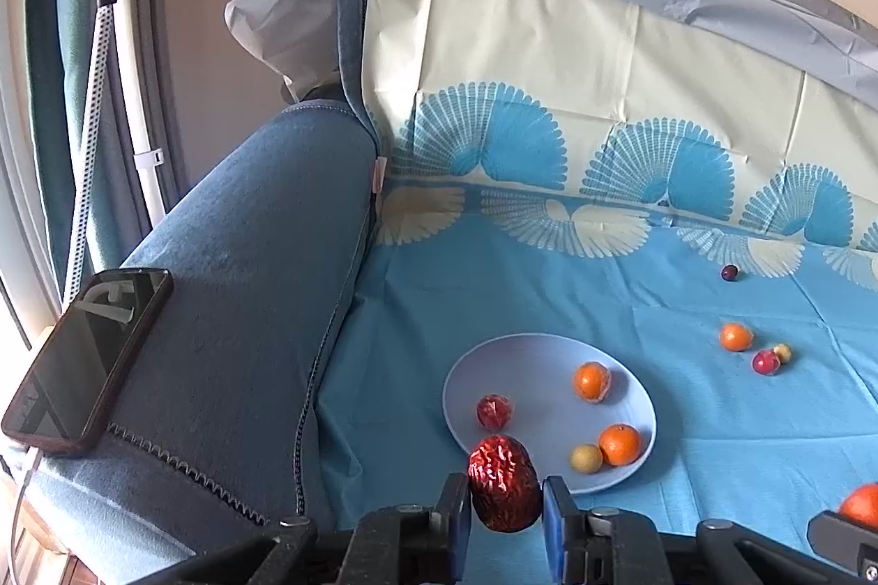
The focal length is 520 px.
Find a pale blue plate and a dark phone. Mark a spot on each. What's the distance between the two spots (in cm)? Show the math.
Pale blue plate: pixel (528, 369), depth ≈ 52.5 cm
Dark phone: pixel (79, 401), depth ≈ 21.8 cm
Gap across the image ≈ 26.4 cm
Depth gap = 52.5 − 21.8 = 30.7 cm
Straight-line distance = √(gap across the image² + depth gap²) = √(26.4² + 30.7²) = 40.5 cm
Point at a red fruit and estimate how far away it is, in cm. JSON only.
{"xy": [505, 489], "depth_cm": 14.2}
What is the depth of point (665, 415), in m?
0.511
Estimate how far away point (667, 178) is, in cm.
78.1
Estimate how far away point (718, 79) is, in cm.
69.8
